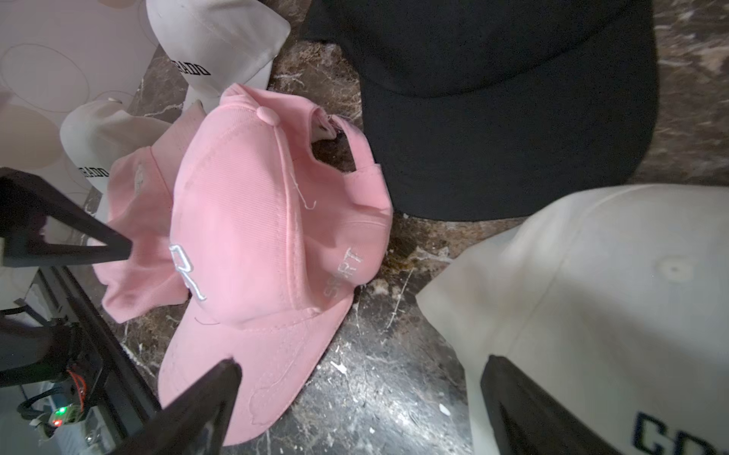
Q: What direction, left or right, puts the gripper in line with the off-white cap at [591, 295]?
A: right
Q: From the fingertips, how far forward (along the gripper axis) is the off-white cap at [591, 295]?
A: ~2.7 cm
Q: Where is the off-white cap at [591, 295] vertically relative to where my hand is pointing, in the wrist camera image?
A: 1.2 cm up
